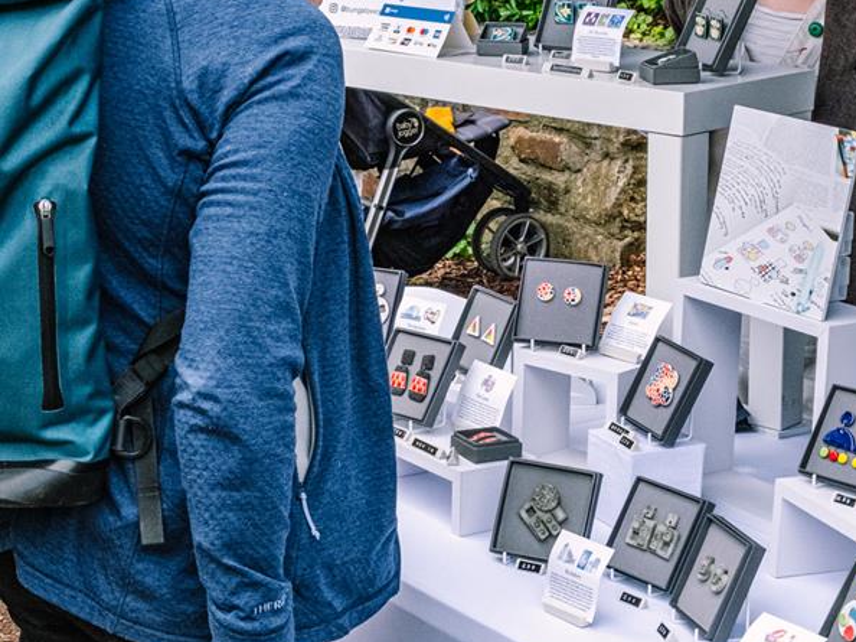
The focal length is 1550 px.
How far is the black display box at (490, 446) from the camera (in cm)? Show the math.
Edges: (451, 449), (521, 442)
Actual span ≈ 8.8 cm
Apparent span = sqrt((521 - 451)^2 + (449 - 442)^2) = 70 px
Distance from the camera = focal length * actual span / apparent span = 1550 * 8.8 / 70 = 194.9 cm
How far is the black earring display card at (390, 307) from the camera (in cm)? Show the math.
Edges: (377, 267), (385, 340)
Actual span ≈ 10.7 cm
Apparent span = sqrt((385 - 377)^2 + (340 - 267)^2) = 73 px
Distance from the camera = focal length * actual span / apparent span = 1550 * 10.7 / 73 = 227.2 cm
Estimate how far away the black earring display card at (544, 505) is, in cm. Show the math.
Edges: (557, 464), (536, 564)
Actual span ≈ 12.3 cm
Apparent span = sqrt((557 - 536)^2 + (564 - 464)^2) = 102 px
Distance from the camera = focal length * actual span / apparent span = 1550 * 12.3 / 102 = 186.9 cm
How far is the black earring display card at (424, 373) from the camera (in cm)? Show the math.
Edges: (424, 334), (424, 427)
Actual span ≈ 12.4 cm
Apparent span = 427 - 334 = 93 px
Distance from the camera = focal length * actual span / apparent span = 1550 * 12.4 / 93 = 206.7 cm
